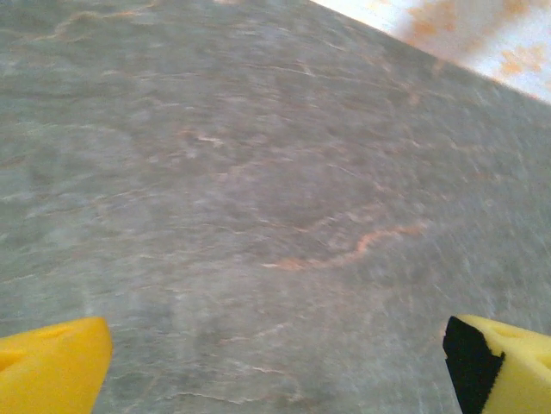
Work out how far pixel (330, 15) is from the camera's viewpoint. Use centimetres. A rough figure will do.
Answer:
roughly 40 cm
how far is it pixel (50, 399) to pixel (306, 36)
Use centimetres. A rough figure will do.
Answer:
roughly 39 cm
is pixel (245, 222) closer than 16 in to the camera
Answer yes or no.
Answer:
yes
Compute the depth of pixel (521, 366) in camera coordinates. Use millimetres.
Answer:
roughly 66 mm
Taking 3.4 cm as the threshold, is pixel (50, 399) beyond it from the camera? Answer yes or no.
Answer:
yes
